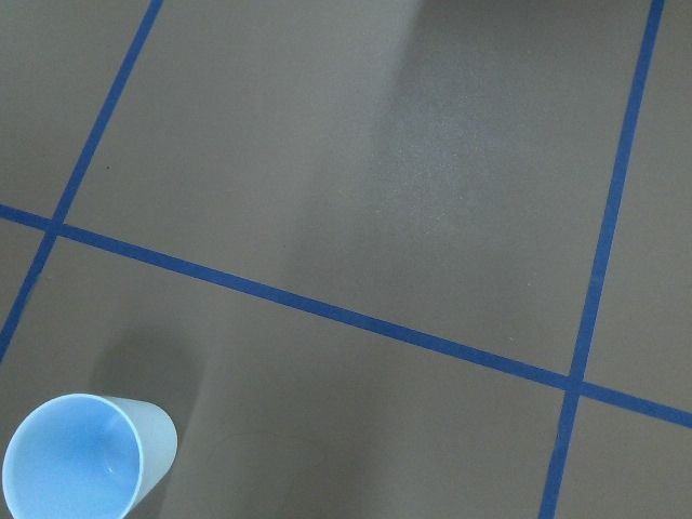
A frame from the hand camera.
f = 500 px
Input: Say the depth of pixel column 593, row 72.
Output: 399mm
Input: Say the depth of pixel column 332, row 67.
Output: 404mm
Input: Say the depth of pixel column 656, row 122.
Output: 389mm
Input: Say the depth of pixel column 560, row 17.
Output: 409mm
